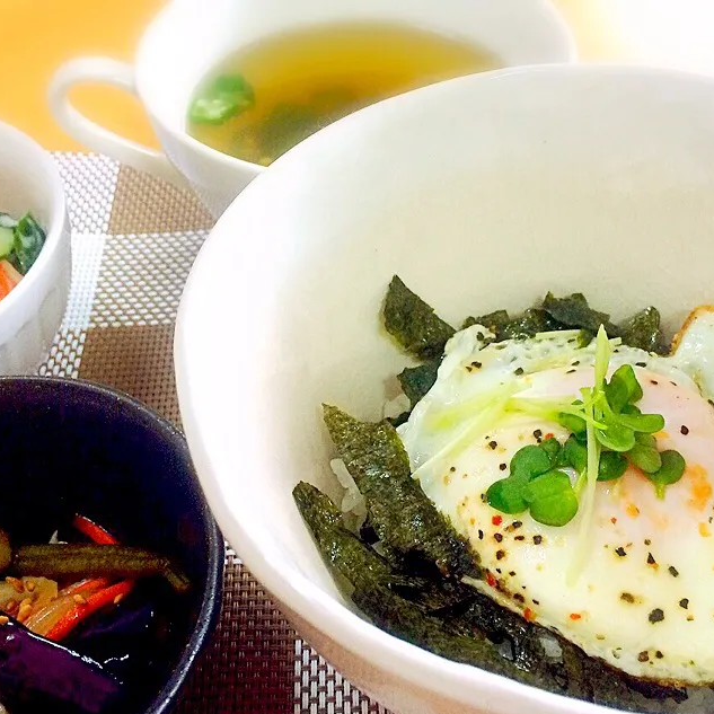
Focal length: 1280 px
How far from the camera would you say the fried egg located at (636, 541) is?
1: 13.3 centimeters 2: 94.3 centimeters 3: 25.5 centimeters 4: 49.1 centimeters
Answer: 3: 25.5 centimeters
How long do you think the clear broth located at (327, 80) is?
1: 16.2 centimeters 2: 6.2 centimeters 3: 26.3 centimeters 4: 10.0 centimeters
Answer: 4: 10.0 centimeters
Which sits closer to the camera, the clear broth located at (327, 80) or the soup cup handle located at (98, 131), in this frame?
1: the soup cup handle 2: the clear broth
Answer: 1: the soup cup handle
